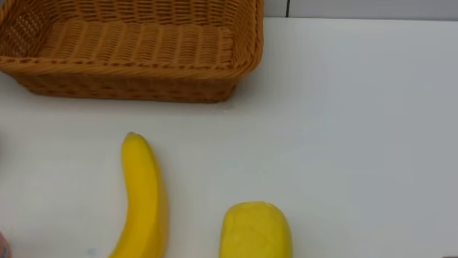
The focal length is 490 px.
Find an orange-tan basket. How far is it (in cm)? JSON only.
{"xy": [74, 33], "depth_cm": 63.1}
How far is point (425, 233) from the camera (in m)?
0.44
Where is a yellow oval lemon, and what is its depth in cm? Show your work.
Location: (256, 236)
Edge pixels: (219, 253), (292, 253)
Size in the image = 292 - 219 = 73 px
Physical size: about 5.4 cm
Depth = focal length * physical size / size in the image = 490 * 5.4 / 73 = 36.2 cm
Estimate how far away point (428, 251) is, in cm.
42.6
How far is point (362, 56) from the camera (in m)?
0.61
